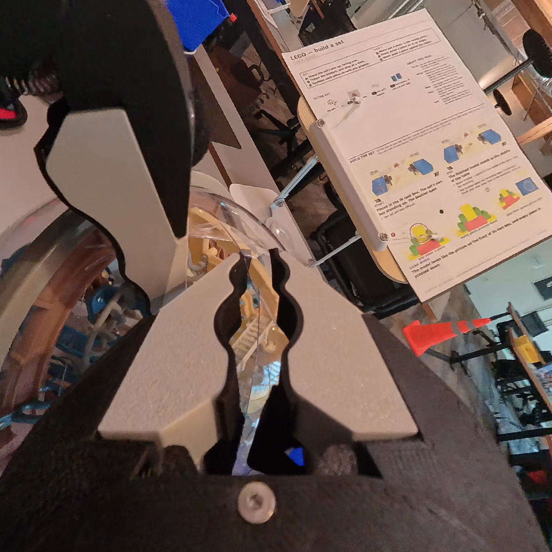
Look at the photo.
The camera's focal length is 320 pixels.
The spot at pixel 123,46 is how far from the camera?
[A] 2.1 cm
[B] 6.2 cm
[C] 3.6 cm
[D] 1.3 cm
[B] 6.2 cm
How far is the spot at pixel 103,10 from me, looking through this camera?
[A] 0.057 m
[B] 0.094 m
[A] 0.057 m
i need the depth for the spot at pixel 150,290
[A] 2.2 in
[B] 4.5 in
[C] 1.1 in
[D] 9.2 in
[B] 4.5 in
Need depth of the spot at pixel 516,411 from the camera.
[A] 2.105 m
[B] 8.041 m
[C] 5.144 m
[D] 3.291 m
[C] 5.144 m
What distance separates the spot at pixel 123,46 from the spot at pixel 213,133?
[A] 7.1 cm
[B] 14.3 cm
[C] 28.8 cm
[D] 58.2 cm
[D] 58.2 cm
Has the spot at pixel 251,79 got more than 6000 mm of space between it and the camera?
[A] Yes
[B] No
[B] No
